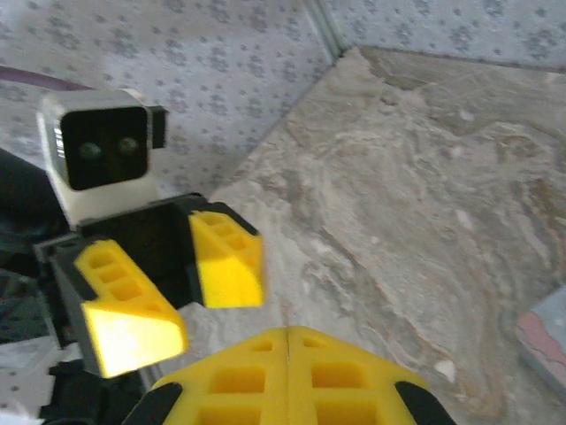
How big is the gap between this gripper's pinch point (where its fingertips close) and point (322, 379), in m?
0.02

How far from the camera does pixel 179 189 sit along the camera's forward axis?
75.3 cm

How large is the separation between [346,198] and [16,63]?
1.769 feet

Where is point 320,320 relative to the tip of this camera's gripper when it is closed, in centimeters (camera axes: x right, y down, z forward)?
(4.7, 10.5, 35.9)

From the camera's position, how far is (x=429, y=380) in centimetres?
35.5

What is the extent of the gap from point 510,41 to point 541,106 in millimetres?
115

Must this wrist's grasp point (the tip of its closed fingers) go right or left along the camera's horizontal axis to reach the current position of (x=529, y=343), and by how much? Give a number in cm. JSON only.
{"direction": "right", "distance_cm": 19.2}

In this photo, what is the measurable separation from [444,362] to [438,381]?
20mm

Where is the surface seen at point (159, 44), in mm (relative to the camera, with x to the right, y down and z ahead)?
(-222, -300, 611)

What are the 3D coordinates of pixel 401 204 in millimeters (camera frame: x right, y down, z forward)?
(165, -11, 482)

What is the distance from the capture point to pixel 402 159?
1.717ft

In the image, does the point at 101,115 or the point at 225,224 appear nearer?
the point at 101,115

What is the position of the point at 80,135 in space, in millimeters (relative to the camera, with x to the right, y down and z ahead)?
(-95, -36, 159)

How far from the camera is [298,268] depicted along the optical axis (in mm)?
514

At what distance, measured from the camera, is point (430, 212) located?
45.5 centimetres

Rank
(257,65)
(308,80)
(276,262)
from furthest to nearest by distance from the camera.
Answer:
(308,80) → (257,65) → (276,262)

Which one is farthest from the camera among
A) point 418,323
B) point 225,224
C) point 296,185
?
point 296,185

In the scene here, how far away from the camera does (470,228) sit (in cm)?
41.7

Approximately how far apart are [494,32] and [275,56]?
0.41 meters

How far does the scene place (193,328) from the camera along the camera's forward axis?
0.56m

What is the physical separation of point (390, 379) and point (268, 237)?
0.52m

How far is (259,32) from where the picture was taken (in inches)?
27.64

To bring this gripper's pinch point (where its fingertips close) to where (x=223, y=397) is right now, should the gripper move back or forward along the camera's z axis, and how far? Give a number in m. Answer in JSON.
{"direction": "back", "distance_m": 0.034}

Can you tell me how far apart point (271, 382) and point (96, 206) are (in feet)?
0.53

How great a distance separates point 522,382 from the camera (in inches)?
12.51

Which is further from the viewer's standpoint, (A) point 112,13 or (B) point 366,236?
(A) point 112,13

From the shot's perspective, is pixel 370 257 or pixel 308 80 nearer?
pixel 370 257
